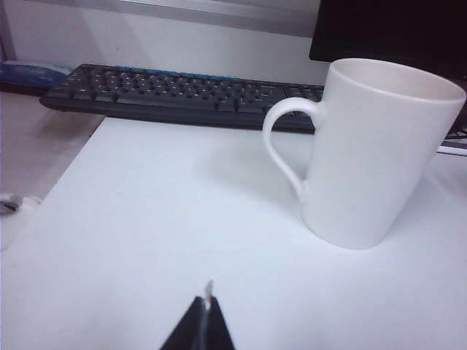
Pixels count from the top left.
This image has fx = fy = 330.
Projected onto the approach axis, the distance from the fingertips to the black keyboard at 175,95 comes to 34.7 centimeters.
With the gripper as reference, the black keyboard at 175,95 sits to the left.
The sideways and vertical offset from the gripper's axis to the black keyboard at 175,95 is 7.5 centimeters left and 3.3 centimeters down.
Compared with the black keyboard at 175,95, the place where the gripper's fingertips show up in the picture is lower.
